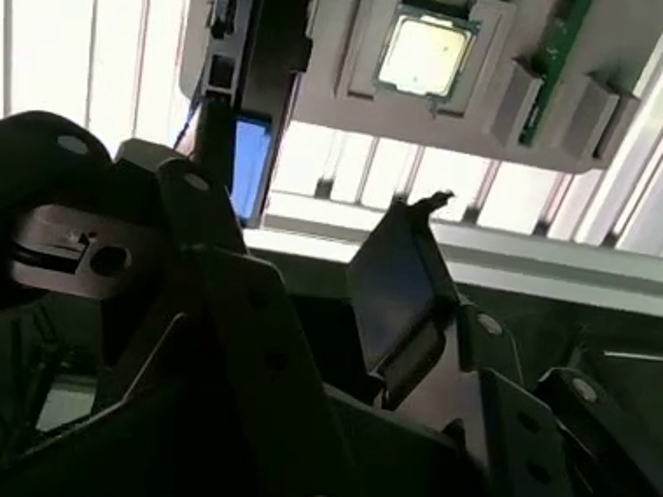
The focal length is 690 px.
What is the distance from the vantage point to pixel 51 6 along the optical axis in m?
0.296

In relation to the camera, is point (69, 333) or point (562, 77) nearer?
point (562, 77)

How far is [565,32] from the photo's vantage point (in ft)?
0.974

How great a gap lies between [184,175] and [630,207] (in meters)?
0.318

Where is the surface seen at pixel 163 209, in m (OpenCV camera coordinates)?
(-0.026, -0.006, 0.103)

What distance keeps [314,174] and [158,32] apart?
10.3 centimetres

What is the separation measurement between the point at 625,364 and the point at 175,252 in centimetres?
138.8

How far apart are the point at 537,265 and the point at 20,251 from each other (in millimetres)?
337

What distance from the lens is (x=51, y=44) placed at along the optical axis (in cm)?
30.5

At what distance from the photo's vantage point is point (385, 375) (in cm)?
12.8

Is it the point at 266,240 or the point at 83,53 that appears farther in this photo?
the point at 266,240

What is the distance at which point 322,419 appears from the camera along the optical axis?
0.076 m

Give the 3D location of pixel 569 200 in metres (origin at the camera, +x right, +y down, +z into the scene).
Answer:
(0.122, -0.025, 0.371)

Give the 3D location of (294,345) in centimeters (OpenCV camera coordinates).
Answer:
(-0.5, 1.2, 8.4)

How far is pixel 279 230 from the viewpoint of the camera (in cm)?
37.0

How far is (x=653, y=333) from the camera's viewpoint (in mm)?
1404

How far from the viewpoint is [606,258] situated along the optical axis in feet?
1.295

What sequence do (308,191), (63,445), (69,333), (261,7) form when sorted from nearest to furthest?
(63,445), (261,7), (308,191), (69,333)

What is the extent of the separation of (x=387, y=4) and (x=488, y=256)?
15.6cm

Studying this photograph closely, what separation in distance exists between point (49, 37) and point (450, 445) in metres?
0.283

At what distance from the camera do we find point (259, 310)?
0.087 meters

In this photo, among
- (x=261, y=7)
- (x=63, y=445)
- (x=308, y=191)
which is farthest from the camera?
(x=308, y=191)

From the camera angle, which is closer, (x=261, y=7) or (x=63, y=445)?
(x=63, y=445)
